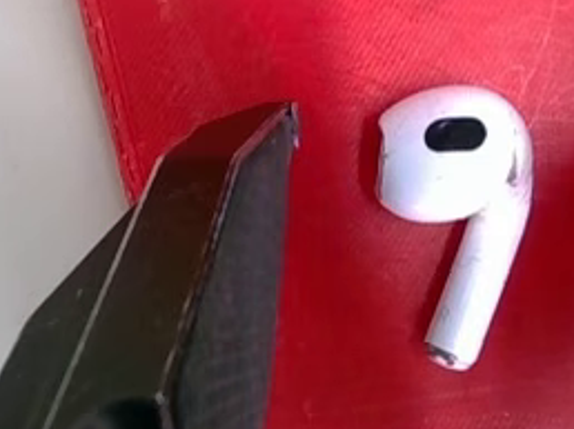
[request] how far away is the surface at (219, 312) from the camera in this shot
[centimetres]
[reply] about 7.1 cm
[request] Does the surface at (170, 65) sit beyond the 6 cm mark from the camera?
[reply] yes
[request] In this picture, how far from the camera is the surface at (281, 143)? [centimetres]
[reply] about 9.8 cm
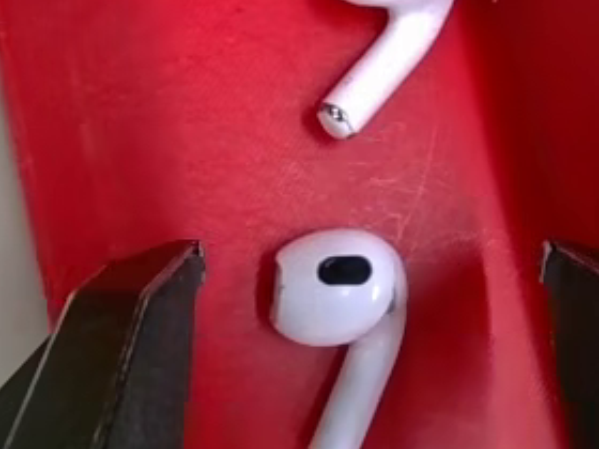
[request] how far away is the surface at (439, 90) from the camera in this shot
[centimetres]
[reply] about 12.7 cm
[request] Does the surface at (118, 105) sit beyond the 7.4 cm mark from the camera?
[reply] yes
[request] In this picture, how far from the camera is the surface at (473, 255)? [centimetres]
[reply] about 12.4 cm
